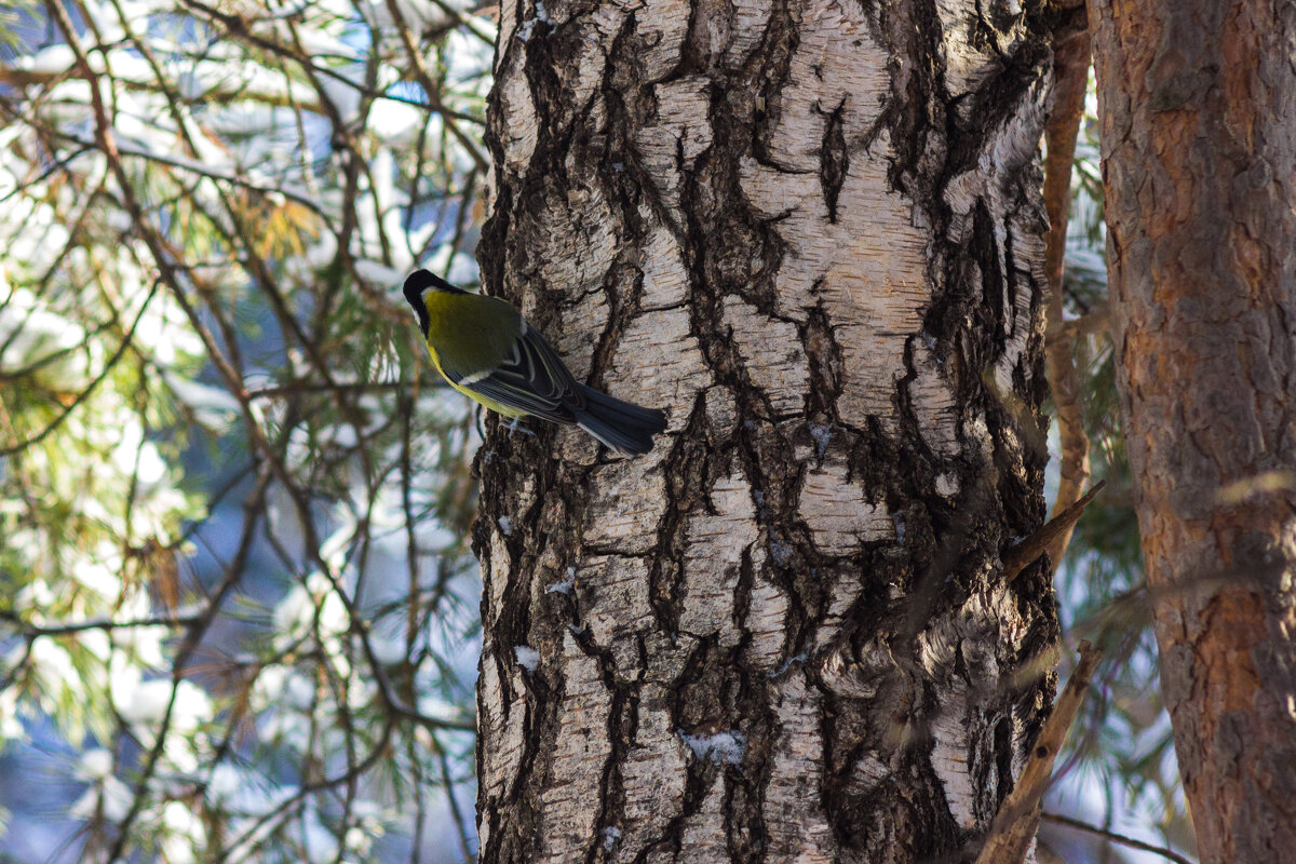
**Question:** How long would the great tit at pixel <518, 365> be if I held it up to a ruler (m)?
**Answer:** ~0.130 metres

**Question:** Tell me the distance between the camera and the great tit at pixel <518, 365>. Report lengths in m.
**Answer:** ~0.705 metres

